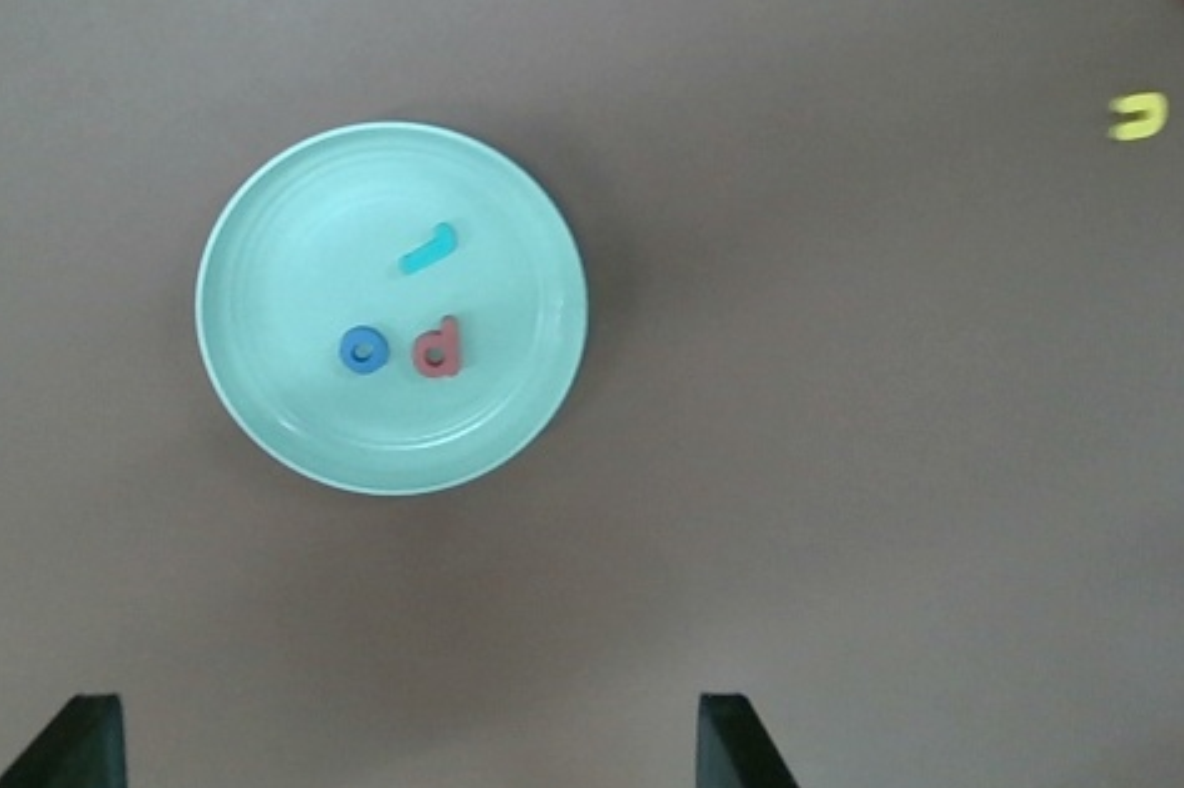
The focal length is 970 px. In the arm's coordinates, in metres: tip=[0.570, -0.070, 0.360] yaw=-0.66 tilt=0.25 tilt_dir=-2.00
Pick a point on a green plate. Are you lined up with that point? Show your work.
Green plate: pixel (394, 236)
Where the gripper would land: (413, 241)
Error right in the picture: about -0.010 m
Error up in the picture: about 0.003 m
Picture right, in the arm's axes = (cos(yaw), sin(yaw)) = (cos(-0.66), sin(-0.66)) = (0.790, -0.613)
Picture up, in the arm's axes = (-sin(yaw), cos(yaw)) = (0.613, 0.790)
Move = error right * picture right + error up * picture up = -0.010 * (0.790, -0.613) + 0.003 * (0.613, 0.790) = (-0.006, 0.009) m
Goal = tip + move = (0.570, -0.070) + (-0.006, 0.009) = (0.564, -0.061) m
Distance to move = sqrt((-0.006)^2 + 0.009^2) = 0.011 m
Lined up (within 0.02 m)? 0.011 < 0.02, so yes
